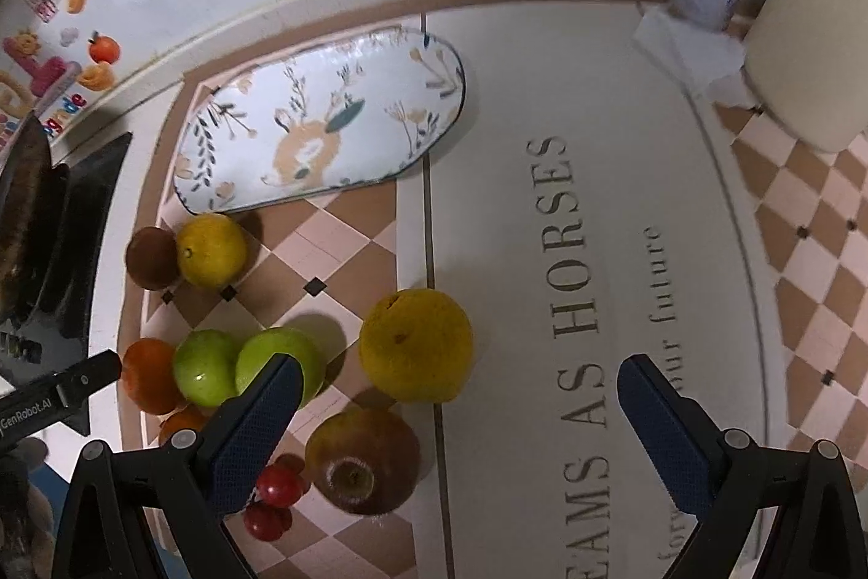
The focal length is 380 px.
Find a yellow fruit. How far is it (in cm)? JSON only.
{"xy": [416, 336], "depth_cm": 17.7}
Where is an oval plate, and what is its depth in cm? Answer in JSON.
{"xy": [347, 112], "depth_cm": 29.2}
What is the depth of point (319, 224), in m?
0.270
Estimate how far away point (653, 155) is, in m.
0.256
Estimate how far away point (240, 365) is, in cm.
19.3
